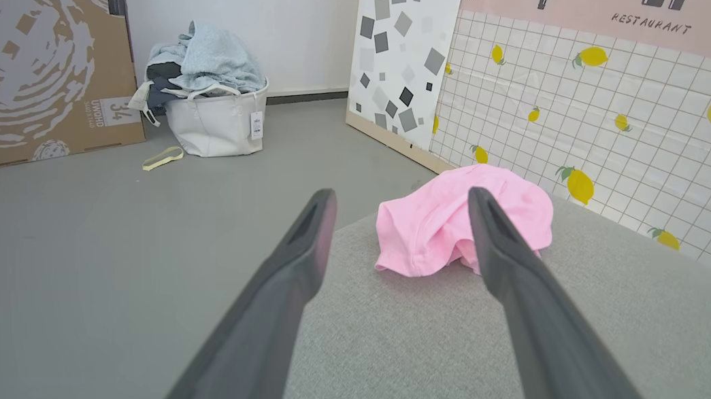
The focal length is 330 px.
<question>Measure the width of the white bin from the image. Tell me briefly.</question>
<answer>Something like 35.9 cm.</answer>
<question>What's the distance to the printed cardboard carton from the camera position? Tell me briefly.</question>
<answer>Around 102.8 cm.</answer>
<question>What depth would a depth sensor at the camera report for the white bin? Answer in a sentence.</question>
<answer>I'd say 124.5 cm.</answer>
